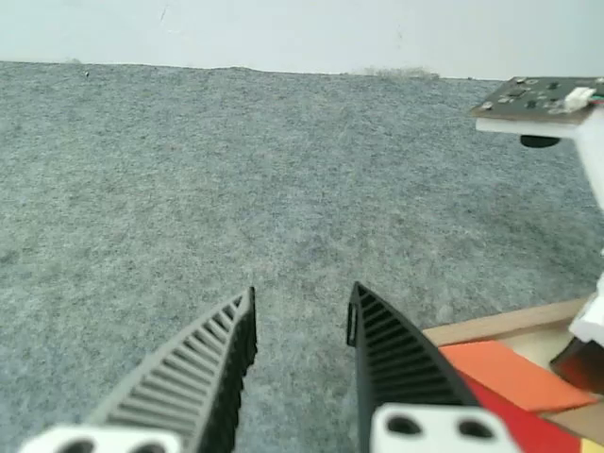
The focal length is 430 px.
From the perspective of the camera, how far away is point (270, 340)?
0.19 meters

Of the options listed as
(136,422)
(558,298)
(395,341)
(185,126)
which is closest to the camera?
(136,422)

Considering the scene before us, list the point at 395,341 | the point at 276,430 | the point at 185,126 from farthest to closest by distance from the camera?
the point at 185,126
the point at 276,430
the point at 395,341

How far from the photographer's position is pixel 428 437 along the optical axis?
2.57 inches

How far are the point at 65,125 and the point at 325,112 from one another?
18.8cm

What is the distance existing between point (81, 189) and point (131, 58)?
0.538ft

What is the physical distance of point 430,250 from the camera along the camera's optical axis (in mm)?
231

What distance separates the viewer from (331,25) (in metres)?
0.36

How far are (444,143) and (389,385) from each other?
257 mm

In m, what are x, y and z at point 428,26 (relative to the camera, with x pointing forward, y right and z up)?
(0.361, 0.108, 0.170)

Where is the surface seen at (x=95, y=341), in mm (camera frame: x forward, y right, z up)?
(193, -92, -50)

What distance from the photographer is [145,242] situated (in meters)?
0.23

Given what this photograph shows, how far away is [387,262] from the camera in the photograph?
0.23 m

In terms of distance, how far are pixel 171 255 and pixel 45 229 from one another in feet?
0.24

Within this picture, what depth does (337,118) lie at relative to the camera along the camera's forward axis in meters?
0.32

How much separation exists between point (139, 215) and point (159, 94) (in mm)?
133

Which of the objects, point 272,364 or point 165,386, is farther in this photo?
point 272,364

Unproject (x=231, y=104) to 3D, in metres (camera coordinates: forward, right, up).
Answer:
(0.331, -0.053, 0.097)

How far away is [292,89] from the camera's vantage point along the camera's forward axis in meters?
0.35

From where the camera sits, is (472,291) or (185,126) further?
(185,126)

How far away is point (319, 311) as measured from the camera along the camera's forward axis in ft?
0.67

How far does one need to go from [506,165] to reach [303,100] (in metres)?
0.16

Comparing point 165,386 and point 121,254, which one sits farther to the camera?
point 121,254
